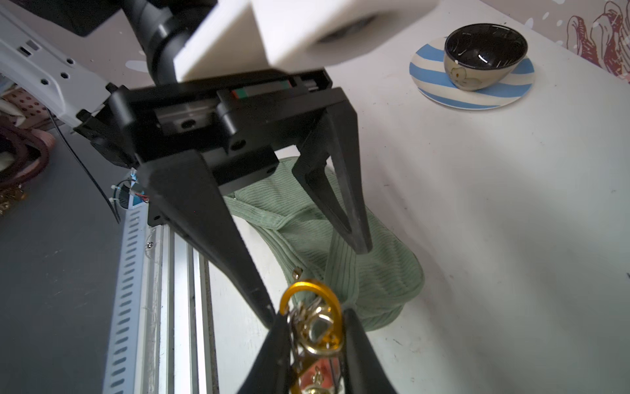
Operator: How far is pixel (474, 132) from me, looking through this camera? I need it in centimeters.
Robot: 34.5 cm
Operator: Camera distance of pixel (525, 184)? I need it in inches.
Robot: 11.7 in
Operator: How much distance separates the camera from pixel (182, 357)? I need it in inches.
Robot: 10.6 in
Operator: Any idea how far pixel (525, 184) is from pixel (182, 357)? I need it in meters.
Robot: 0.487 m
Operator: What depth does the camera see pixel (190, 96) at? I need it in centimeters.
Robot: 8.6 cm
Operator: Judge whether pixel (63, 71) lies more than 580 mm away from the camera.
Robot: no
